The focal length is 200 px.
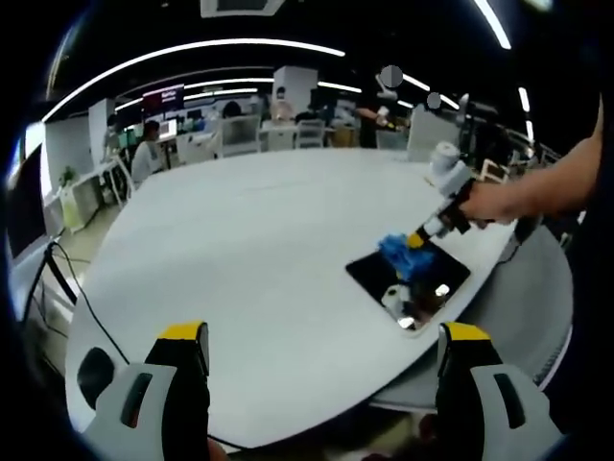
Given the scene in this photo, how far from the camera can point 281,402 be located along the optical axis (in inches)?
6.24

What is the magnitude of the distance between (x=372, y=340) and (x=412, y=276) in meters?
0.143

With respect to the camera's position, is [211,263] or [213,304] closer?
[213,304]

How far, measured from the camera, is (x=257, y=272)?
325 mm

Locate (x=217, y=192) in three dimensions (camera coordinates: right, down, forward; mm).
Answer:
(-329, -137, 607)

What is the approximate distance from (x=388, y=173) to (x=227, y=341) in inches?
36.28

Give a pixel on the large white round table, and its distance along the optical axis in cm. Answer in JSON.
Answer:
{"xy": [249, 240], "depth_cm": 39.8}

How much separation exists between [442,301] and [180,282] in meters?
0.439

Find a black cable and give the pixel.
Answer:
(90, 308)

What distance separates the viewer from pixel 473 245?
41.8cm

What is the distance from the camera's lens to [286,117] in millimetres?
3578

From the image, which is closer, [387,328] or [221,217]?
[387,328]

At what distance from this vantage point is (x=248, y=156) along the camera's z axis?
3.523 ft

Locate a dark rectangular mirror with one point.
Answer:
[411,283]

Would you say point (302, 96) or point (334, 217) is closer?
point (334, 217)

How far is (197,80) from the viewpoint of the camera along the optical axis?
309.3 cm

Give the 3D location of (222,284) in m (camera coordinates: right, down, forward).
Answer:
(-0.152, 0.081, 0.294)

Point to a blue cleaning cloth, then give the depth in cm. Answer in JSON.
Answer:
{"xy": [401, 254], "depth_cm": 34.7}

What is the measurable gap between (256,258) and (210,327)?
15.5cm

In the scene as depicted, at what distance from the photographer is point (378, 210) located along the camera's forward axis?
0.538 m

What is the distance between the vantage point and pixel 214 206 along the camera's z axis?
0.525 m
